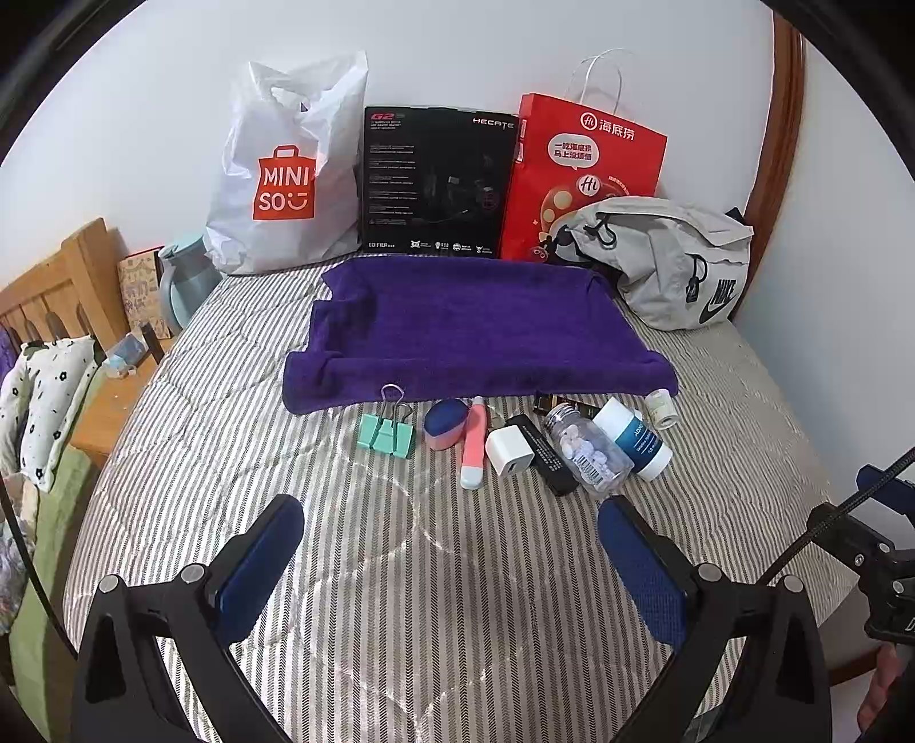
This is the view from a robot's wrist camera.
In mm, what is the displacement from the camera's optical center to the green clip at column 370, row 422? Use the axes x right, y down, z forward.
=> [-64, 20, 271]
